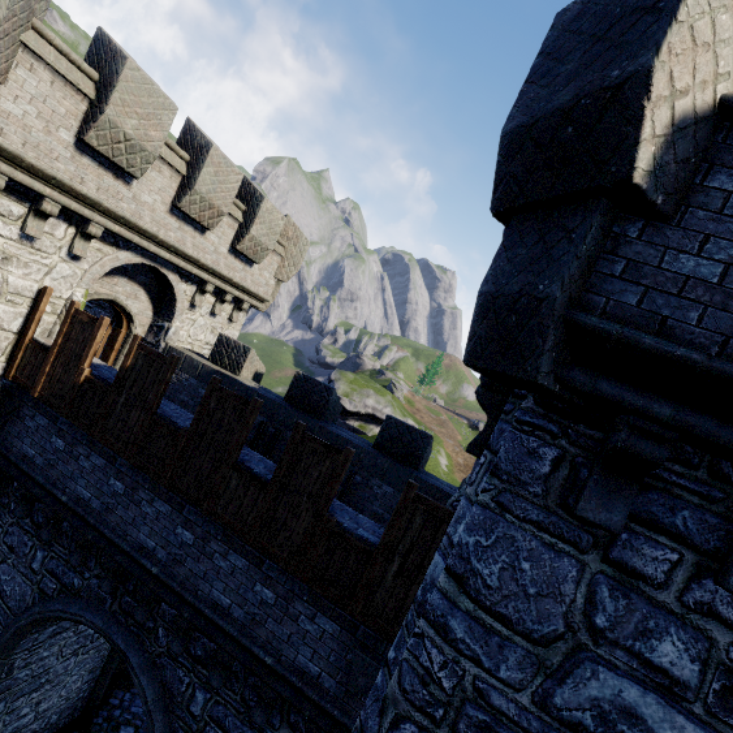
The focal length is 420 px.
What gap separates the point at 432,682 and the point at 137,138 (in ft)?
35.1

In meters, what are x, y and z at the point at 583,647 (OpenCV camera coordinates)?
(1.66, 2.16, 3.13)

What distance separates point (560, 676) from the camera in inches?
124

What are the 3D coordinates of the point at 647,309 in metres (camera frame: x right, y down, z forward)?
(1.94, -0.39, 2.93)

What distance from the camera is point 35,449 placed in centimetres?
885

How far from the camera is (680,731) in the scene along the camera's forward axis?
9.46 ft

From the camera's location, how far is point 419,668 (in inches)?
137

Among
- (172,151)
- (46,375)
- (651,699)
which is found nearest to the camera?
(651,699)

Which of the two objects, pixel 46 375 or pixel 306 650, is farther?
pixel 46 375

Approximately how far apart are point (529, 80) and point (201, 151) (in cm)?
936

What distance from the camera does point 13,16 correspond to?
6653mm

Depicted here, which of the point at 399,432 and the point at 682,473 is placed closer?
the point at 682,473

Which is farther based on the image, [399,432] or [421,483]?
[399,432]

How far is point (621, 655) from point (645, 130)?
365 centimetres

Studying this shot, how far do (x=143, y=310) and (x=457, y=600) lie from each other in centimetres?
1247

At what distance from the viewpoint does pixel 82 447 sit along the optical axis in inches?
334

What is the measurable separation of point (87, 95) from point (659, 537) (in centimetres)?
1121

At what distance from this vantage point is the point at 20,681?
9.78m

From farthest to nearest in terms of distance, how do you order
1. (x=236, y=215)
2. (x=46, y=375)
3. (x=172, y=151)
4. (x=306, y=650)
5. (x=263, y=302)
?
(x=263, y=302) → (x=236, y=215) → (x=172, y=151) → (x=46, y=375) → (x=306, y=650)

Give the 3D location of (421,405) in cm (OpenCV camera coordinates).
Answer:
(917, 675, 7032)

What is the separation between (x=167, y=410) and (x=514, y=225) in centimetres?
744

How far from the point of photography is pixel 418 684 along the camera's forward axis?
3.44 meters

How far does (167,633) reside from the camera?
781 cm
